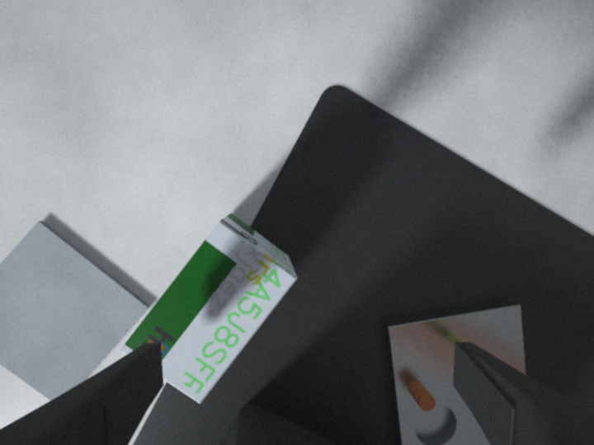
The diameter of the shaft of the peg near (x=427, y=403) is 0.4 inches.
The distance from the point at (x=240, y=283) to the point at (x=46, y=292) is 4.7 inches.
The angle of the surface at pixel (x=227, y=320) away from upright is 90°.
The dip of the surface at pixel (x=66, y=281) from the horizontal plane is 0°.
